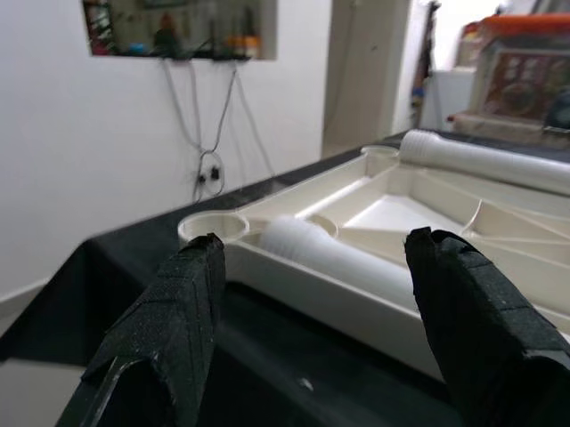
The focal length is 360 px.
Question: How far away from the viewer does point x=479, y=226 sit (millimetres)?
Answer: I'd say 321 millimetres.

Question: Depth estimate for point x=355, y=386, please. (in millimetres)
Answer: It's about 185 millimetres away.

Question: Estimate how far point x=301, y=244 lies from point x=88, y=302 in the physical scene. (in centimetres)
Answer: Somewhere around 20.1 centimetres.

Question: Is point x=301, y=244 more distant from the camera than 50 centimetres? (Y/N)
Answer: N

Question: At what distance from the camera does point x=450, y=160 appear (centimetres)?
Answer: 40.7 centimetres.

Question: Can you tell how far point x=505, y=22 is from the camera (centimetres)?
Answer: Roughly 98.4 centimetres.

